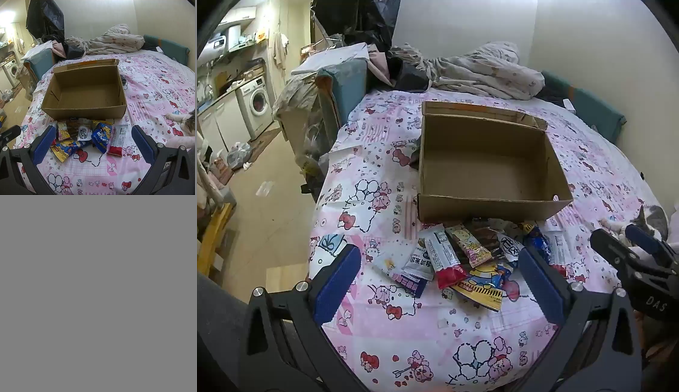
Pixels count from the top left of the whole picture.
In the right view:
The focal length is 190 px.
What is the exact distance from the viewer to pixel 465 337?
191 millimetres

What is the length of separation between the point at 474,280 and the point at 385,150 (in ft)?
1.224

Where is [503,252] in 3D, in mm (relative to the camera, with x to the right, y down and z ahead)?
(99, 92, 266)

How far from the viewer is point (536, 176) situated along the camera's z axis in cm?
40.4

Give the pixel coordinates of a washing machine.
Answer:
(256, 102)

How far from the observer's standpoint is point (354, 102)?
24.85 inches

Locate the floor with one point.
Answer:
(272,196)

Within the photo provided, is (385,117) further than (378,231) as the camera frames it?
Yes

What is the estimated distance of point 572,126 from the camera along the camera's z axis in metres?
0.800

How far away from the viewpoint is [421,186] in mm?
265

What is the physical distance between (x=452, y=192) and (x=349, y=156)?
297 millimetres

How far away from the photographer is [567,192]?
294mm

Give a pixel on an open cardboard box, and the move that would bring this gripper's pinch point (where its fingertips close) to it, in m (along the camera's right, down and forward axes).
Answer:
(492, 208), offset (0.085, -0.011, 0.157)

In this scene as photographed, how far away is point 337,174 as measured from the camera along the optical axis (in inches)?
16.51

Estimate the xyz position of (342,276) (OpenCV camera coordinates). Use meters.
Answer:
(-0.051, 0.044, 0.081)

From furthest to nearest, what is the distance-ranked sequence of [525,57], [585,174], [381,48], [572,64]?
[525,57], [572,64], [381,48], [585,174]

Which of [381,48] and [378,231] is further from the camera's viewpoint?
[381,48]

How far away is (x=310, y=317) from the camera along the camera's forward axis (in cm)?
4.5

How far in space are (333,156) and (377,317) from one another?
0.435 meters

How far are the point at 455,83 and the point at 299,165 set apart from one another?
3.034ft
